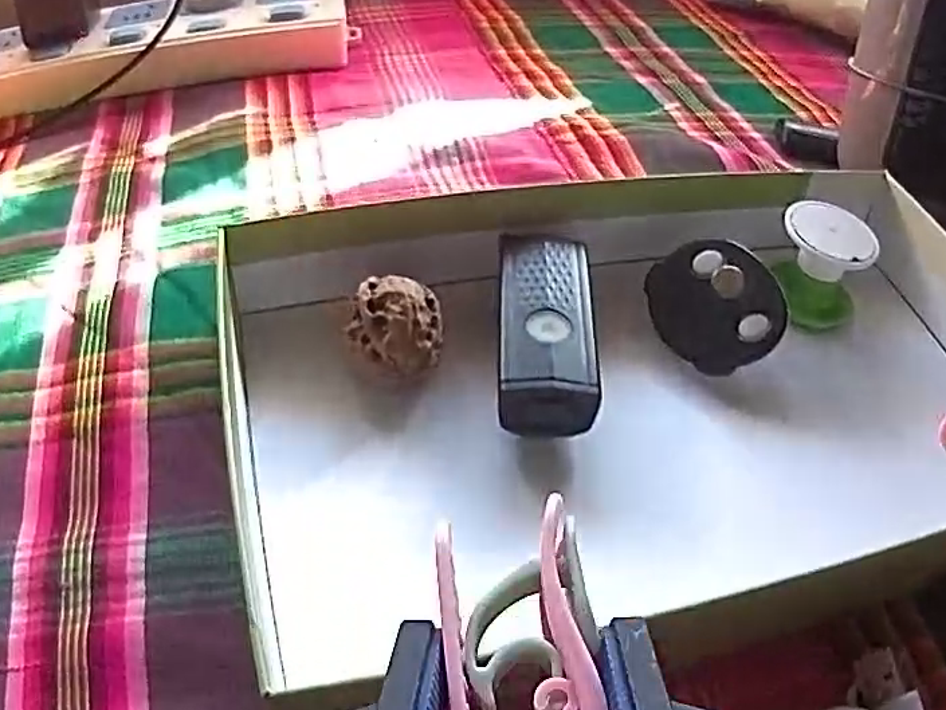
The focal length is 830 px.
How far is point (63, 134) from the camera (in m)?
0.331
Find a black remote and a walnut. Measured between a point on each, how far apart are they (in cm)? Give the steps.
Black remote: pixel (544, 306), depth: about 23.1 cm
Walnut: pixel (395, 330), depth: about 21.9 cm
Offset across the image: about 4.1 cm
Depth offset = 23.1 - 21.9 = 1.2 cm
Distance = sqrt(offset across the image^2 + depth offset^2) = sqrt(4.1^2 + 1.2^2) = 4.3 cm
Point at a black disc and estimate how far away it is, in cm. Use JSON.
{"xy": [715, 301], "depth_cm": 24.5}
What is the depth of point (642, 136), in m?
0.345
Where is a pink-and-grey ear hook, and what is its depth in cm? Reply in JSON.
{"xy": [566, 699], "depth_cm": 10.9}
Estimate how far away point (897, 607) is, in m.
0.203
